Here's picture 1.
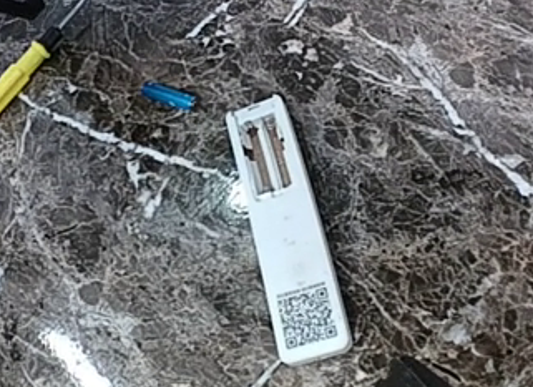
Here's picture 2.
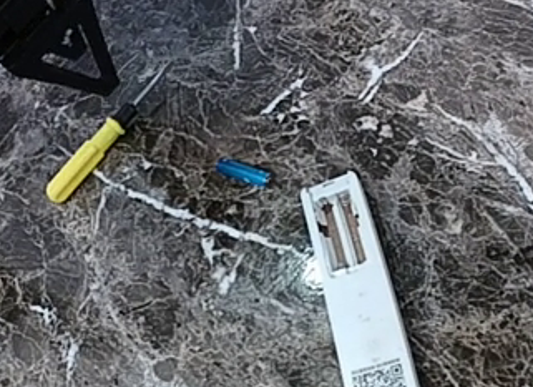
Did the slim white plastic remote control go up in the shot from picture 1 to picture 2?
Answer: no
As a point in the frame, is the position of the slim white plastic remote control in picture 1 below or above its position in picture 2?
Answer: above
